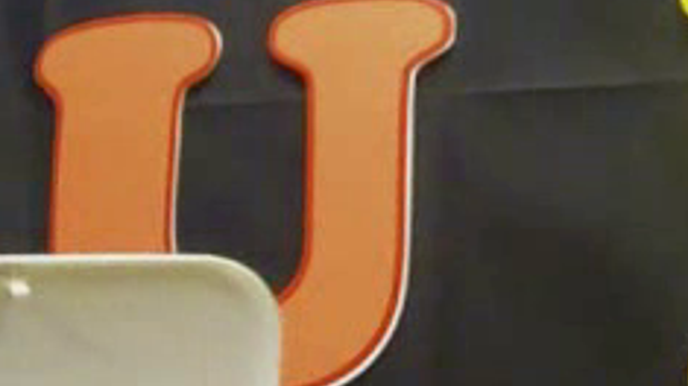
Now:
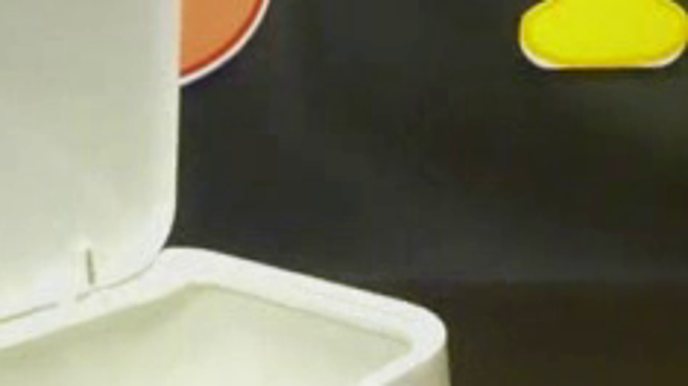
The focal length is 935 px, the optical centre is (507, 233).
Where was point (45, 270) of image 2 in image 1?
out of view
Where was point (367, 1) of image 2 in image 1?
[515, 313]
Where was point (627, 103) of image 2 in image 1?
out of view
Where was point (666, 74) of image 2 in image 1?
out of view
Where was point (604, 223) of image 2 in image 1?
out of view
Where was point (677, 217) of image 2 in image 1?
out of view
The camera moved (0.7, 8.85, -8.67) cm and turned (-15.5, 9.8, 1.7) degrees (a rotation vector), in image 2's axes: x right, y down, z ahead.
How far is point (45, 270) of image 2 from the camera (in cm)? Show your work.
Match in image 1: out of view, so can't triangulate
Estimated depth ≈ 37.8 cm
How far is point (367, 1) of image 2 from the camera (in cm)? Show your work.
Match in image 1: (515, 313)
Lens distortion: too large to triangulate
Estimated depth ≈ 61.9 cm
